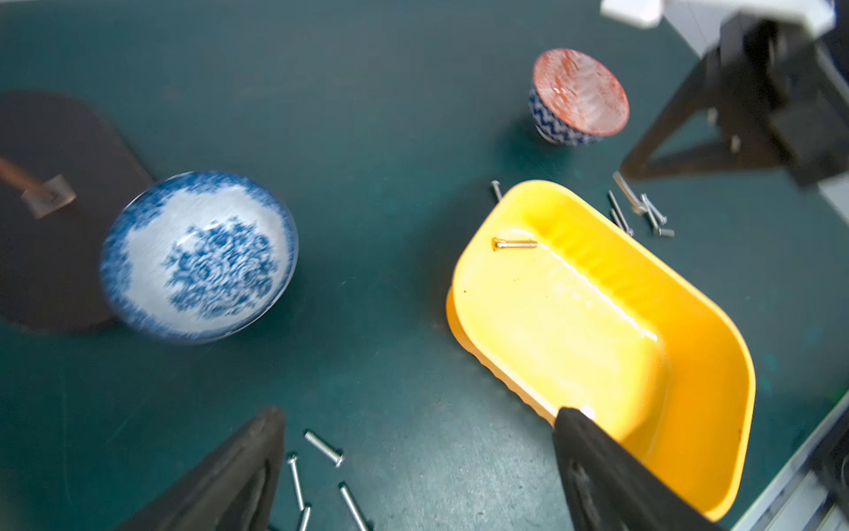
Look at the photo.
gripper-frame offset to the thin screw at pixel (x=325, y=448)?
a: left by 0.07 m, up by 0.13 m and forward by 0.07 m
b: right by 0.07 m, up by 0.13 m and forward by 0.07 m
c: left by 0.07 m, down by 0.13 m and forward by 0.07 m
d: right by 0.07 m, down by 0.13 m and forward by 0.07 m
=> c
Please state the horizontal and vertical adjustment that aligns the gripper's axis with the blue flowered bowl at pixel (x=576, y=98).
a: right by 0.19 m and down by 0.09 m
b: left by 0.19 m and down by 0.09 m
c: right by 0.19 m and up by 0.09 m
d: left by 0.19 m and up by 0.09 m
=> c
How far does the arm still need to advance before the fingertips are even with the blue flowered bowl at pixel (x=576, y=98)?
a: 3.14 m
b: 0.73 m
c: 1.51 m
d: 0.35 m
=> d
